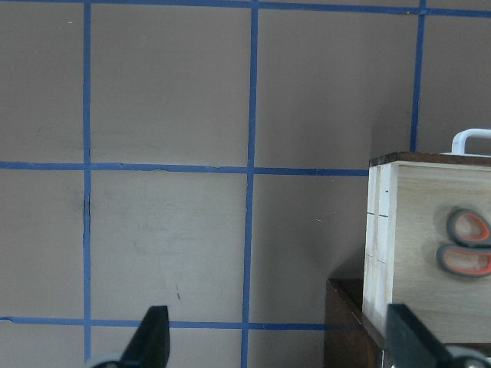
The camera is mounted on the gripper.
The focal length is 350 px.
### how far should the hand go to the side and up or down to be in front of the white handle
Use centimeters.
right by 22.1; up by 8.5

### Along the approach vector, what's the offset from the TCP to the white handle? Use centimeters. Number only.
23.5

